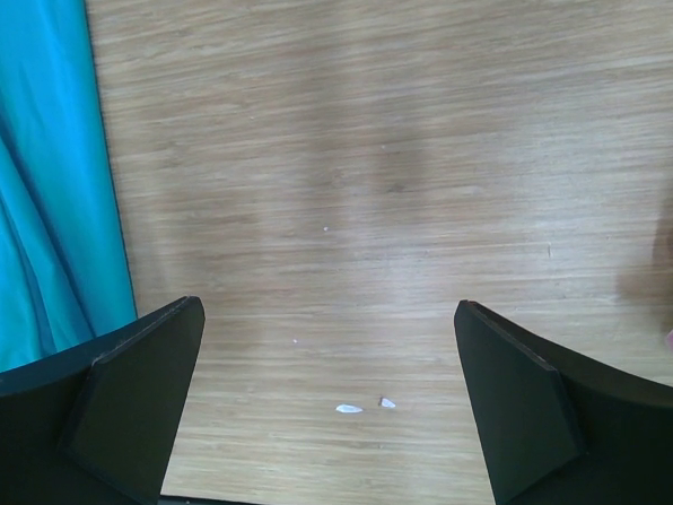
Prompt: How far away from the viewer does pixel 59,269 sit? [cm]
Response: 31.1 centimeters.

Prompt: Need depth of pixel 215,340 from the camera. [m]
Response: 0.314 meters.

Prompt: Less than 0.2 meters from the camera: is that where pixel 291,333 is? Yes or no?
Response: No.

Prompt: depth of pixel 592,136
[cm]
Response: 22.8 centimeters.

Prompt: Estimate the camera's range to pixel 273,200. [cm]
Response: 27.5 centimeters.

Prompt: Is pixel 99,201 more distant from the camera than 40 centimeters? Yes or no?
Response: No.

